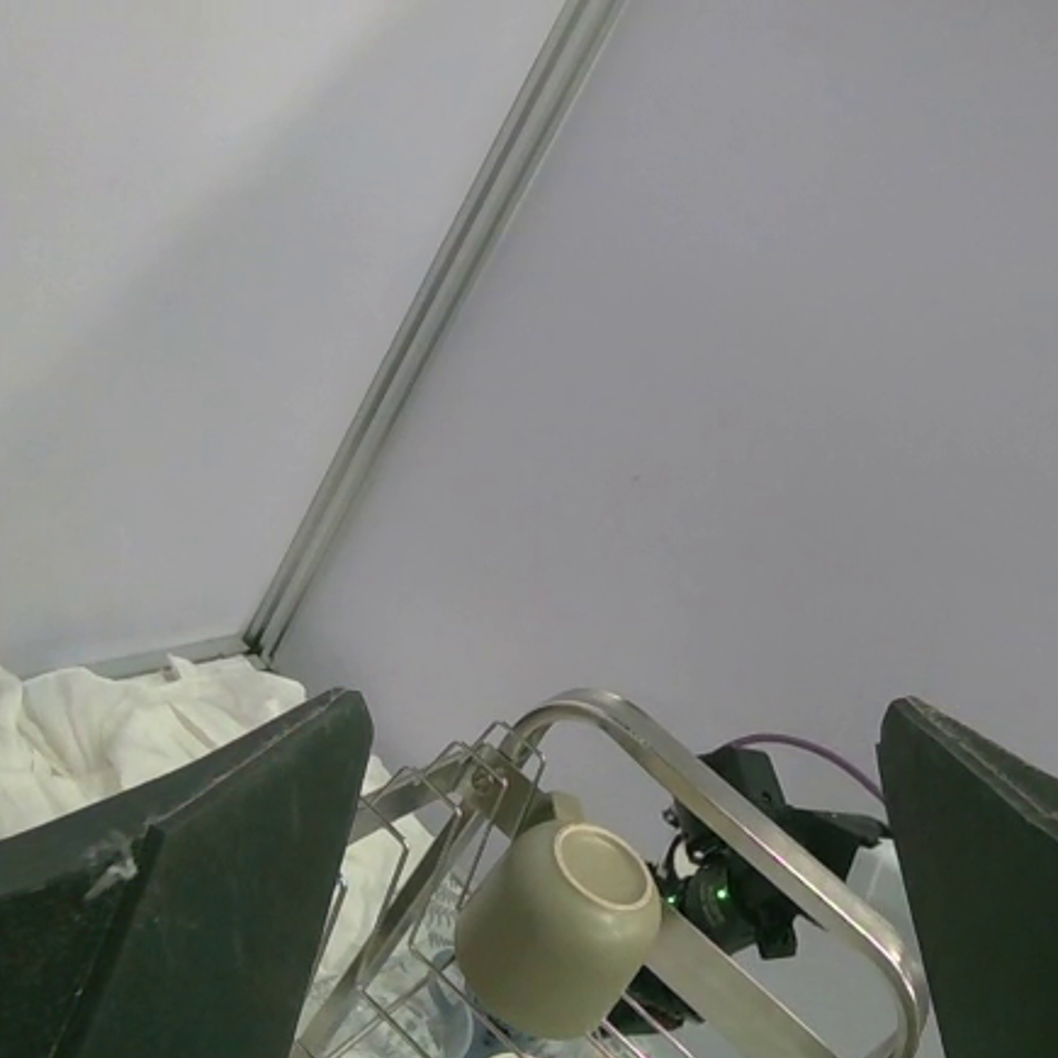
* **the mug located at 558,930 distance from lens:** 311 millimetres
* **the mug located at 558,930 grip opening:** 60 millimetres
